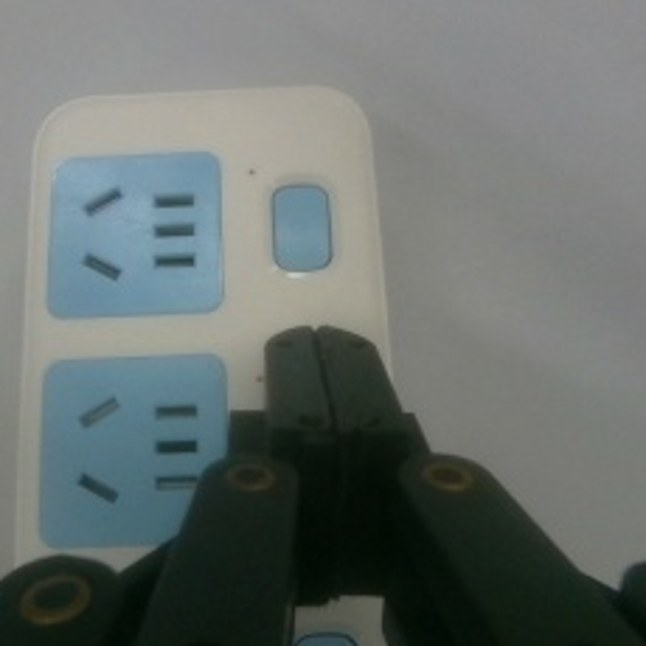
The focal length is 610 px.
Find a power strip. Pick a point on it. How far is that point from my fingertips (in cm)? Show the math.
Where the fingertips would meet: pixel (308, 372), depth ≈ 11.2 cm
Power strip: pixel (206, 234), depth ≈ 12.1 cm
Forward = object depth - fingertip depth = 12.1 - 11.2 = 0.9 cm
Right of the fingertips ≈ -1.9 cm
Down from the fingertips ≈ -2.7 cm
Total distance = √(forward² + right² + down²) = √(0.9² + (-1.9)² + (-2.7)²) = 3.4 cm
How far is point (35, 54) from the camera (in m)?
0.166
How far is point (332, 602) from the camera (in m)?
0.085
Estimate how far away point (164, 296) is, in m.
0.119
